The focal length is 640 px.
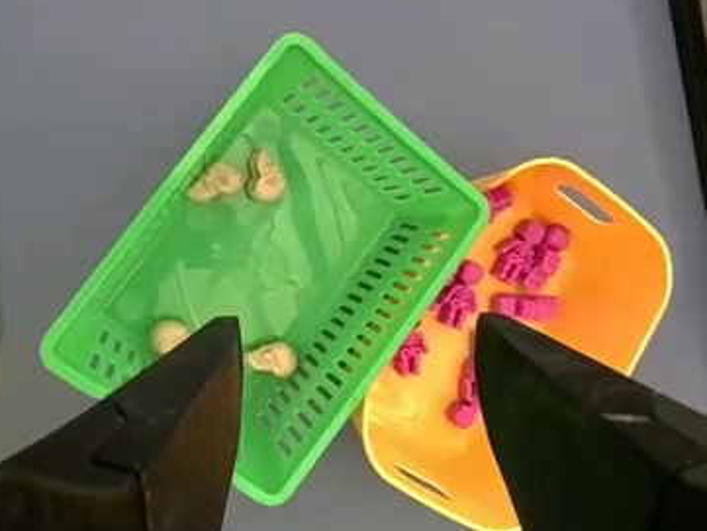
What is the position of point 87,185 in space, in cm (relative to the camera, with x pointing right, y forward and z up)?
(-11.4, 26.3, 3.4)

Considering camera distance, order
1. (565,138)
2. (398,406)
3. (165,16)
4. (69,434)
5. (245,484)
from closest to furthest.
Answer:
(69,434), (245,484), (165,16), (398,406), (565,138)

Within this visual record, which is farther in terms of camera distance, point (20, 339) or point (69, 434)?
point (20, 339)

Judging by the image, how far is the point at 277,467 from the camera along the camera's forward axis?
0.262 m

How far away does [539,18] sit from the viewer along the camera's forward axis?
33.1cm

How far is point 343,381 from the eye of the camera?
0.266 metres

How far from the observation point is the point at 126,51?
26.3cm

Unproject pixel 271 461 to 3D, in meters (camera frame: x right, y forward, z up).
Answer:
(-0.035, 0.265, -0.081)

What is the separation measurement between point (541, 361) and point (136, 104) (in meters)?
0.229

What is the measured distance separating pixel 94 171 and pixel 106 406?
0.217 metres

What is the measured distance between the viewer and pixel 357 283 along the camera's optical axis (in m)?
0.303

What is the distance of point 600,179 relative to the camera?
0.355 metres

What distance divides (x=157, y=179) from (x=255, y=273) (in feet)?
0.199

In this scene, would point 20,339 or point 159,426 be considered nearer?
point 159,426

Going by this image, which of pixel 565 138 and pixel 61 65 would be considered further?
pixel 565 138

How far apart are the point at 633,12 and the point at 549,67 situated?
6.0cm

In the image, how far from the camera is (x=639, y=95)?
35.7 cm

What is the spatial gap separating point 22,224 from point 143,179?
0.176ft

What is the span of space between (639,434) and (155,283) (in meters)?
0.237

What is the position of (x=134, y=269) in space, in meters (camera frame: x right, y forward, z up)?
(-0.095, 0.271, -0.002)

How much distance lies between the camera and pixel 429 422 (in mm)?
329

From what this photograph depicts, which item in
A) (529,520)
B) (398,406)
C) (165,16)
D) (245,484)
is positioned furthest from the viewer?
(398,406)

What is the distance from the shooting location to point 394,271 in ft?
0.946
